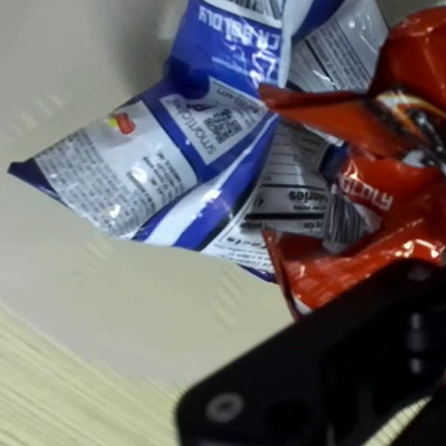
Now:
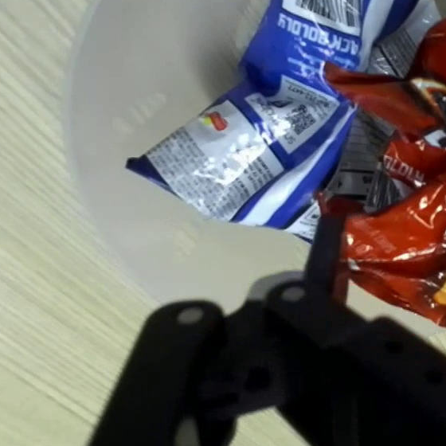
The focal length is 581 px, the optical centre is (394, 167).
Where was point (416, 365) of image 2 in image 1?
on the gripper
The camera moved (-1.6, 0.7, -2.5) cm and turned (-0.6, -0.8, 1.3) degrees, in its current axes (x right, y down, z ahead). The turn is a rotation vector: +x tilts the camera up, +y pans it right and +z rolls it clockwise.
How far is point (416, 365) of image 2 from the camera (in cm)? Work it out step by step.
Match in image 1: it moves with the camera, so can't triangulate
Depth ≈ 8.6 cm
